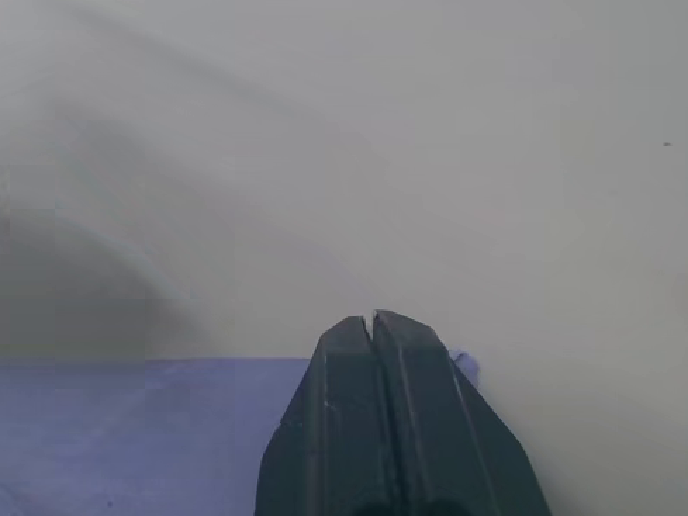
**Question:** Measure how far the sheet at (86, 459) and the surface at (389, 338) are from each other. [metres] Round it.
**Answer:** 0.06 m.

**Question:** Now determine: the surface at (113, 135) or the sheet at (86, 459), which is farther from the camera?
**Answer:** The surface at (113, 135).

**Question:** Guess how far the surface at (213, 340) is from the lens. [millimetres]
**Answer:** 107 mm.

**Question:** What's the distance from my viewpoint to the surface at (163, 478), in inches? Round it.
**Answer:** 3 in.

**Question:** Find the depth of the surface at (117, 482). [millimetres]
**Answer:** 89 mm.

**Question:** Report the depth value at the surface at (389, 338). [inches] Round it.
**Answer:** 3 in.

